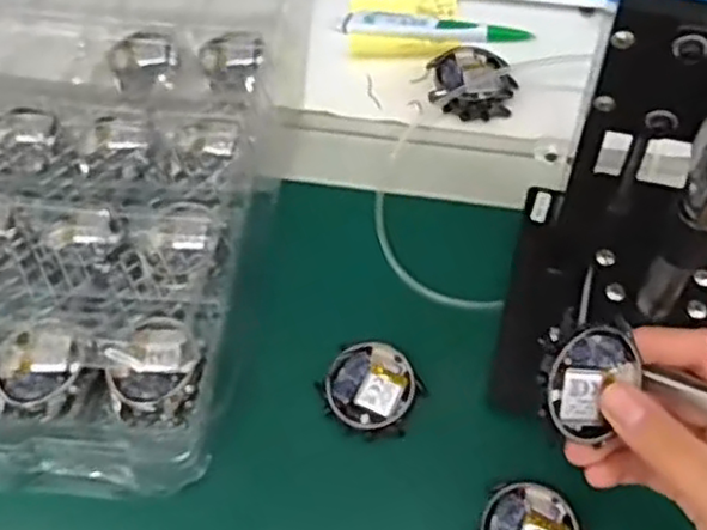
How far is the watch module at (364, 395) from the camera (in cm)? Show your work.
Opposite edges: (319, 388), (421, 388)
Actual size ≈ 5.3 cm
Apparent size = 421 − 319 = 102 px
Focal length ≈ 820 px
Distance = focal length × actual size / apparent size = 820 × 5.3 / 102 = 42.6 cm
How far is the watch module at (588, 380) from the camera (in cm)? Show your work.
Opposite edges: (593, 325), (592, 446)
Actual size ≈ 4.7 cm
Apparent size = √((593 − 592)² + (446 − 325)²) = 121 px
Distance = focal length × actual size / apparent size = 820 × 4.7 / 121 = 31.9 cm
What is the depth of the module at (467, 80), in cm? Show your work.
Opposite edges: (429, 89), (518, 89)
Actual size ≈ 5.7 cm
Apparent size = 518 − 429 = 89 px
Distance = focal length × actual size / apparent size = 820 × 5.7 / 89 = 52.5 cm
